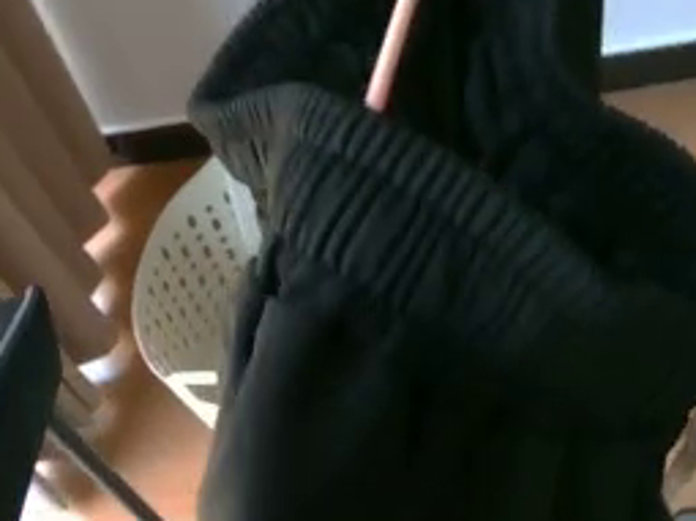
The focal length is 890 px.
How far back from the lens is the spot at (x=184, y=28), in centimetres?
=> 167.1 cm.
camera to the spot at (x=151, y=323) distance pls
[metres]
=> 1.250 m.
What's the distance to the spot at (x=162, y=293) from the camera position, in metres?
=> 1.311 m.
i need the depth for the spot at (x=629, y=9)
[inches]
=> 61.9 in.
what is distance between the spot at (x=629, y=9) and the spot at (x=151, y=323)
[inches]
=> 38.2 in.
